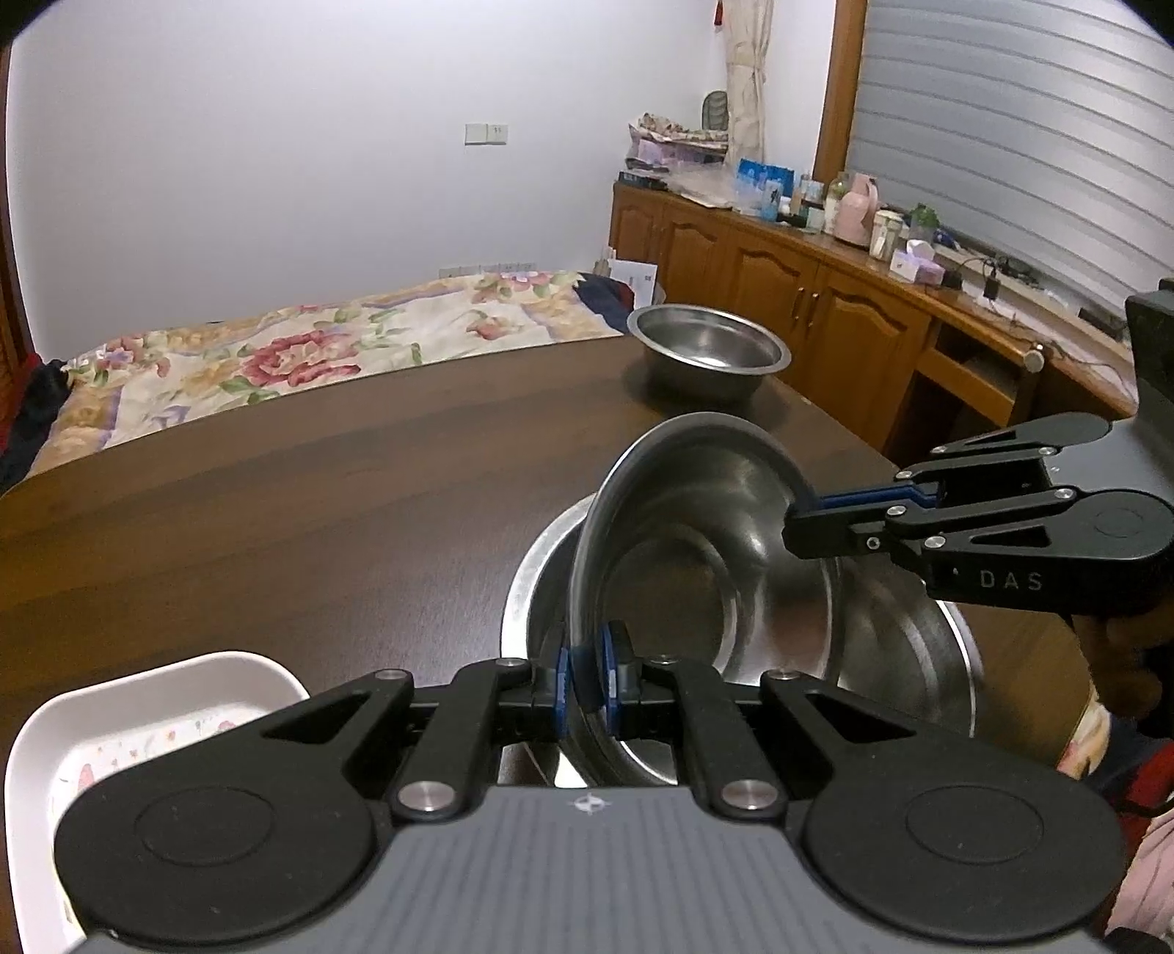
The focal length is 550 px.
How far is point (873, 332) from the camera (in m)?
1.225
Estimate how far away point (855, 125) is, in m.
1.434
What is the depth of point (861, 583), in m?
0.204
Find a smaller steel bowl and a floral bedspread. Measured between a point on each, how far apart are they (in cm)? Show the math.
Smaller steel bowl: at (690, 336), depth: about 45.3 cm
Floral bedspread: at (136, 385), depth: about 83.9 cm
Gap in the image plane: about 106.5 cm
Depth gap = 83.9 - 45.3 = 38.6 cm
Straight-line distance = sqrt(gap in the image plane^2 + depth gap^2) = sqrt(106.5^2 + 38.6^2) = 113.3 cm
